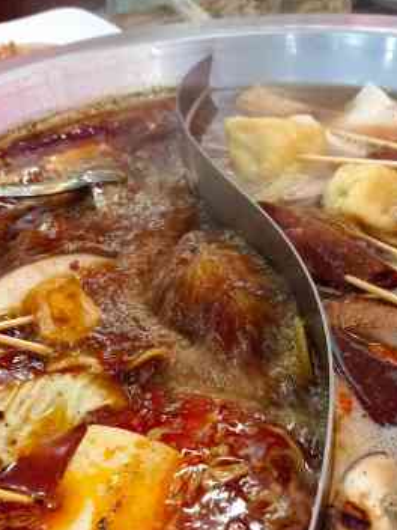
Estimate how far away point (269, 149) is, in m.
0.363
